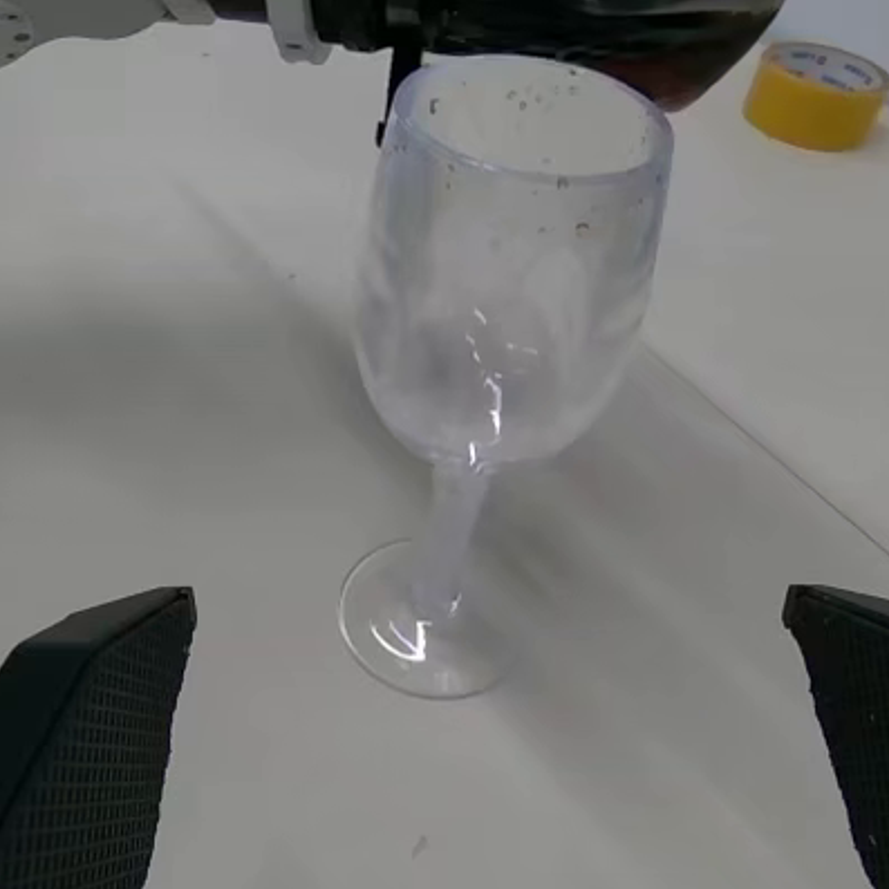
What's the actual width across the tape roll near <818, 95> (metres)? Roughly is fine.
roughly 0.09 m

